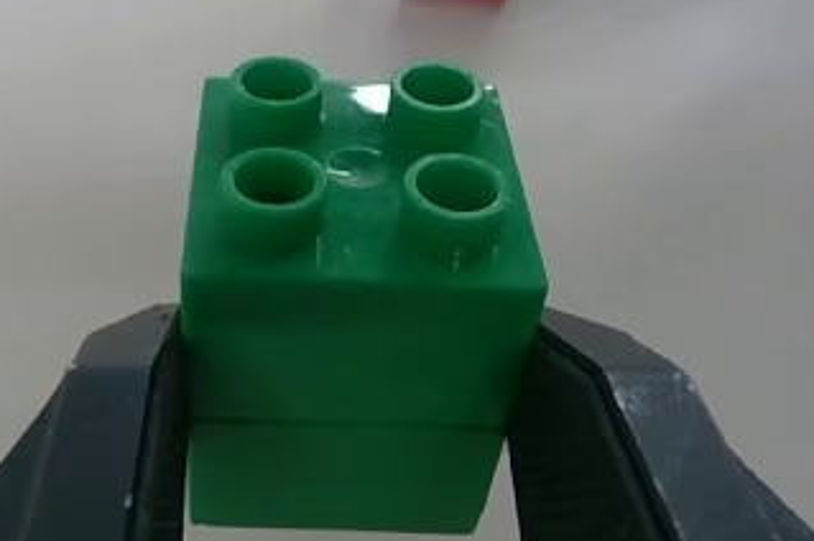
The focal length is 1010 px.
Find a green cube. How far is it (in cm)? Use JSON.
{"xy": [350, 259], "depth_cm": 8.7}
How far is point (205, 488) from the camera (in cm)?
10.2
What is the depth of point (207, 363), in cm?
9.2
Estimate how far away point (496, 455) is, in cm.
9.8
